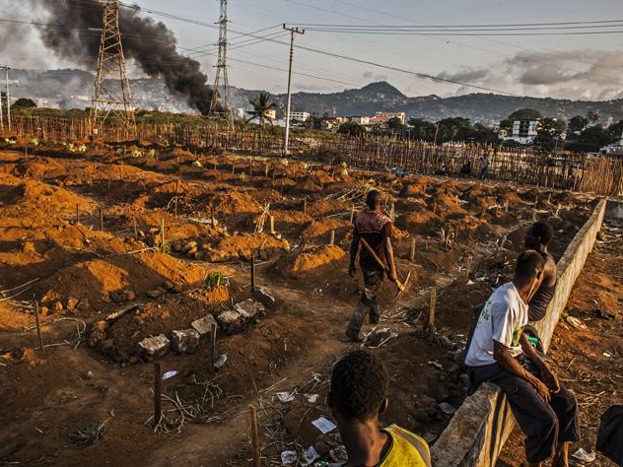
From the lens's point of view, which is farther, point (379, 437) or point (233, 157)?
point (233, 157)

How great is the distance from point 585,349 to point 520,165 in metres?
20.8

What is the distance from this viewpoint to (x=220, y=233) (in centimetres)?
1030

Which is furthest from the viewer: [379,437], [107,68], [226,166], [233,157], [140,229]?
[107,68]

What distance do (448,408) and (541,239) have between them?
2.00m

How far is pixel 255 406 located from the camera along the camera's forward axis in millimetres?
4402

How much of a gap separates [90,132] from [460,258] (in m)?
29.4

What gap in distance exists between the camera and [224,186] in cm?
1627

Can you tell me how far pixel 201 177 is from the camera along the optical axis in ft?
60.8

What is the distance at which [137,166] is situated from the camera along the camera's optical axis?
2001cm

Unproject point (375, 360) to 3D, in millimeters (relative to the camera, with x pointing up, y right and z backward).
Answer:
(-542, 272, -1839)

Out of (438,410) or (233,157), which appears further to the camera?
(233,157)

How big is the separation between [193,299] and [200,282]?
1402 millimetres

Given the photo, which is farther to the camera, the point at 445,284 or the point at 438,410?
the point at 445,284

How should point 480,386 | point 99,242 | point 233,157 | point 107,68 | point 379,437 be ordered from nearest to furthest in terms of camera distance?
point 379,437 < point 480,386 < point 99,242 < point 233,157 < point 107,68

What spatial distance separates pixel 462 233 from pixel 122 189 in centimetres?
1118

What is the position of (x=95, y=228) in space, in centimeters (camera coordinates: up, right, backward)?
(14, -546, -1098)

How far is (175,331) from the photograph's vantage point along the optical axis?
549cm

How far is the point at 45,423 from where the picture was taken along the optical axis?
13.6ft

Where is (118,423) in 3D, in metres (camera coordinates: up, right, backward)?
(-1.79, -1.81, -4.08)

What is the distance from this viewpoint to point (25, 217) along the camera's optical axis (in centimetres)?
1064

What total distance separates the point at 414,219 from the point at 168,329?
27.4 feet

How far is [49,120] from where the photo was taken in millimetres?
30656
